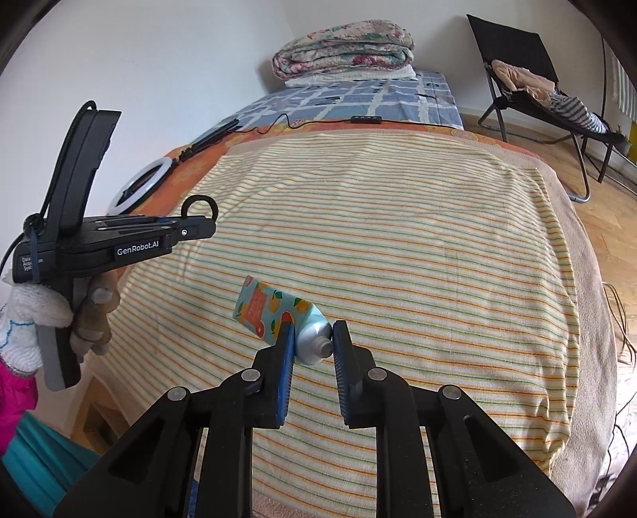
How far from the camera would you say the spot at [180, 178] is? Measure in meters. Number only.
0.513

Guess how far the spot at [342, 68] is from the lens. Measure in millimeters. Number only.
935

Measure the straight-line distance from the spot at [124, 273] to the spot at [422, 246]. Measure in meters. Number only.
0.418

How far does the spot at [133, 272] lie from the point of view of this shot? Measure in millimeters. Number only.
293

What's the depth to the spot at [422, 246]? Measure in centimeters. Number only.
21.8

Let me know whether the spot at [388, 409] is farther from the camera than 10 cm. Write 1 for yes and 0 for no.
0

